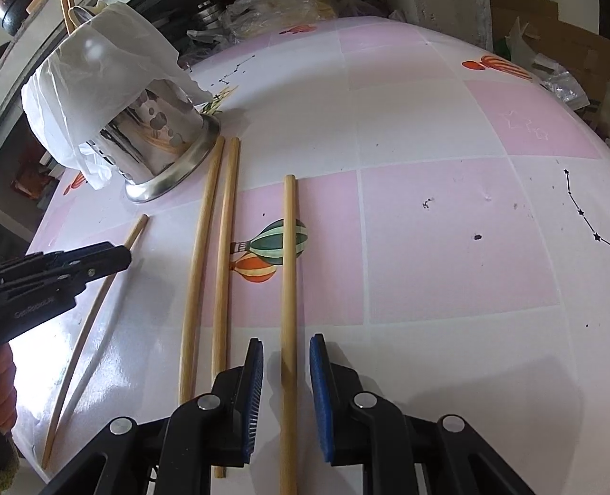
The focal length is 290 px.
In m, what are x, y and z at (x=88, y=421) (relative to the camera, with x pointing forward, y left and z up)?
(0.139, 0.156, -0.123)

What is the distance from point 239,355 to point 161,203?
0.522ft

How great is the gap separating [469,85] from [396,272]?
0.618 ft

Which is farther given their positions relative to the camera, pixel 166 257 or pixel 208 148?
pixel 208 148

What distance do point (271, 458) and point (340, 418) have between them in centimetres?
6.2

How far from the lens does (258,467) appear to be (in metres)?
0.104

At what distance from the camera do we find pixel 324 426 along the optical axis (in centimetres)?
7.0

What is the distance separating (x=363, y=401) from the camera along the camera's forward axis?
0.074 m

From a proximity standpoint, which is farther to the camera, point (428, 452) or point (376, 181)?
point (376, 181)

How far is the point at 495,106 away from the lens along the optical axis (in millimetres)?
172

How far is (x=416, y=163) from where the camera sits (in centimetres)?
16.5

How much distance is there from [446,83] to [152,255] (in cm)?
27.8

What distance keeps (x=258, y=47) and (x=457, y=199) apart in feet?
1.271

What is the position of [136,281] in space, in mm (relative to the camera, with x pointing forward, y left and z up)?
(191, 125, -23)

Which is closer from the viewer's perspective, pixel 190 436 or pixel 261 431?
pixel 190 436

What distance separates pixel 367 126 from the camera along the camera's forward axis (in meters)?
0.195

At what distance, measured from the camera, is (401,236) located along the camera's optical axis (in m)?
0.144

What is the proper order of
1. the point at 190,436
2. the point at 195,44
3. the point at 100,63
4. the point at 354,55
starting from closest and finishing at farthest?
the point at 190,436 < the point at 100,63 < the point at 354,55 < the point at 195,44

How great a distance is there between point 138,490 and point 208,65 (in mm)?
511

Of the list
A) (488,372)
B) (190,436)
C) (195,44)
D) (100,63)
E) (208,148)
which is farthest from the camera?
(195,44)

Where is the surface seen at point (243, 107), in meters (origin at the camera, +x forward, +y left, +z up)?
(0.268, 0.059, 0.144)

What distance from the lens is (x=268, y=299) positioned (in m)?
0.149

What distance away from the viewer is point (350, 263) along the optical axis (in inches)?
5.72
